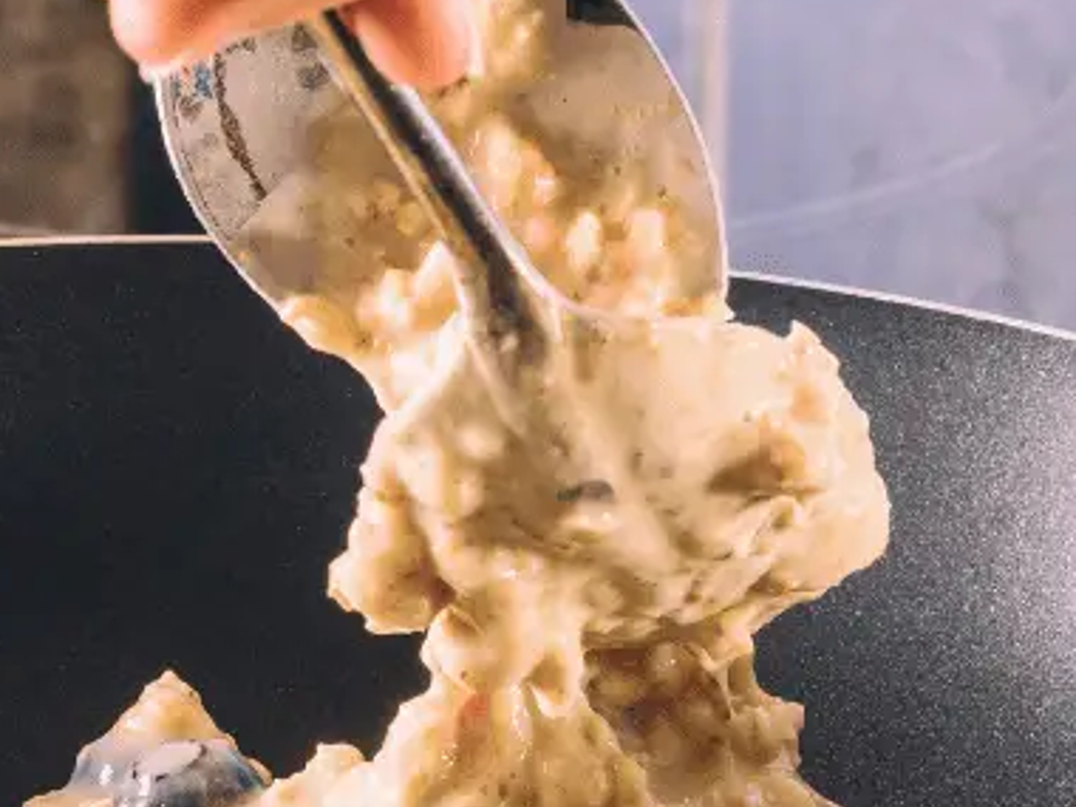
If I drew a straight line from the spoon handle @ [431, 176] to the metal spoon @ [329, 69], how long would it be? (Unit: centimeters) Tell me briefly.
Just about 4 centimetres.
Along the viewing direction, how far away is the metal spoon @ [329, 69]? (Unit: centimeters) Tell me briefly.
Maybe 63 centimetres.
